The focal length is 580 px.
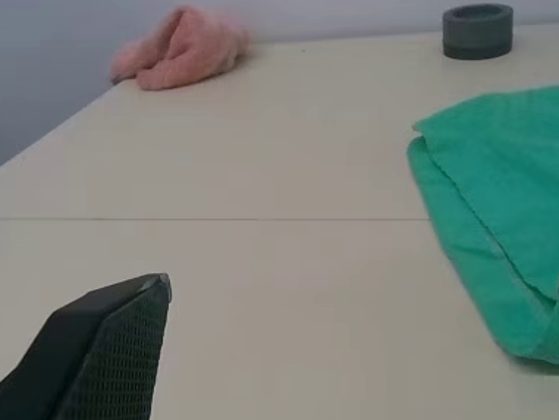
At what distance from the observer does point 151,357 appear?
3.68 inches

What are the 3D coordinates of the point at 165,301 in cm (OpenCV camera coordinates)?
(-2.0, 1.6, 10.3)

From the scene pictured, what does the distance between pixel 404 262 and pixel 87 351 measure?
218 mm

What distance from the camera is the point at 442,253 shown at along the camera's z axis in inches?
10.76

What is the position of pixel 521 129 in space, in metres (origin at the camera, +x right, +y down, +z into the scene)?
(0.154, -0.051, 0.361)

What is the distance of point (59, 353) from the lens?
7.0cm

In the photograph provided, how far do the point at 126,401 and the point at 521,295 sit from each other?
19.4 cm

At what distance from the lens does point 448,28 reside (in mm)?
556

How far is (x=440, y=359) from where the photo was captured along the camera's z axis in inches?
8.39

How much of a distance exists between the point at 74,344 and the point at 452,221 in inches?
9.95

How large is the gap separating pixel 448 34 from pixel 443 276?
37.3 centimetres

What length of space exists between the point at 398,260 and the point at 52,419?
22.7cm

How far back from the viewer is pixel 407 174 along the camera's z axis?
1.160 ft

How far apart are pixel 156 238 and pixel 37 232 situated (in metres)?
0.087

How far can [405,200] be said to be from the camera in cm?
32.4

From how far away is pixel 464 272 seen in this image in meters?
0.256

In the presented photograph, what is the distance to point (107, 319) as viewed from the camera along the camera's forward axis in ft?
0.254

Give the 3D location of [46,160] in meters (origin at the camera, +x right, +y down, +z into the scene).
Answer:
(-0.189, -0.039, 0.487)
